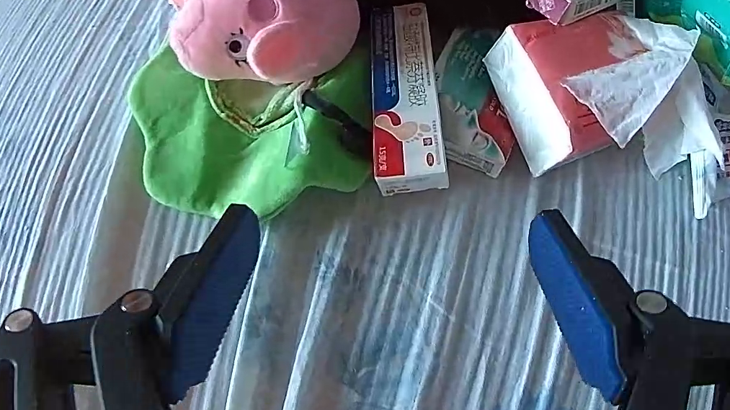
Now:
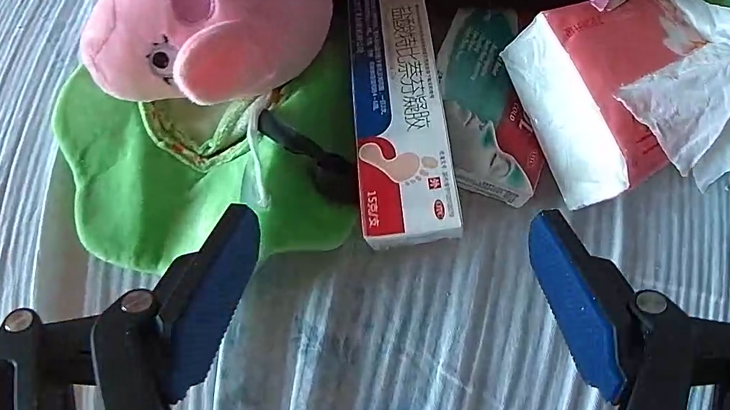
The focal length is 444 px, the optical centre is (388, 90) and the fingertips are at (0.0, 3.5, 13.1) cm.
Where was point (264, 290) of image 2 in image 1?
[295, 223]
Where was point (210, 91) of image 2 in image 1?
[273, 70]
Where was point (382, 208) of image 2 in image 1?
[389, 158]
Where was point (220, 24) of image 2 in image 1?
[282, 23]
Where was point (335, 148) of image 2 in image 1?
[358, 118]
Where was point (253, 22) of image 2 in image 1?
[305, 24]
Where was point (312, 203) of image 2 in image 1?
[339, 157]
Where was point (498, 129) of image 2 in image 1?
[480, 115]
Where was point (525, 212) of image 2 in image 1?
[501, 182]
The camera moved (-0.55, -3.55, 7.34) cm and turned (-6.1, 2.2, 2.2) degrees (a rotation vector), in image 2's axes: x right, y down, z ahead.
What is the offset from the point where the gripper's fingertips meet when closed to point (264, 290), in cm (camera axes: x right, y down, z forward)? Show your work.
Match in image 1: (295, 223)
Lens distortion: too large to triangulate
Depth by eye ≈ 18.8 cm
Right of the camera ≈ -5.8 cm
Down from the camera ≈ 9.5 cm
Offset = (right, down, depth) - fingertips = (-5.8, 9.5, 18.8) - (0.0, 3.5, 13.1) = (-5.8, 6.0, 5.7) cm
Between the fingers? no
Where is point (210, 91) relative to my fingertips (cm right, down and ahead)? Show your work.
Match in image 1: (273, 70)
Lens distortion: small
With the camera's turn undone = (273, 70) rotated by (6.1, -2.2, -2.2) degrees = (252, 27)
Parallax in y = 27 - 91 = -64 px
Pixels from centre = 27 - 90 = -63 px
Depth = (focal length × move down - pixels from centre × move ahead) / parallax = (444 × (-3.55) - (-63) × 7.34) / (-64) = (-1576.2 - (-462.42)) / (-64) = -1113.78 / (-64) = 17.4 cm
Right of the camera ≈ -7.5 cm
Down from the camera ≈ 0.1 cm
Offset = (right, down, depth) - fingertips = (-7.5, 0.1, 17.4) - (0.0, 3.5, 13.1) = (-7.5, -3.4, 4.3) cm
Between the fingers? no
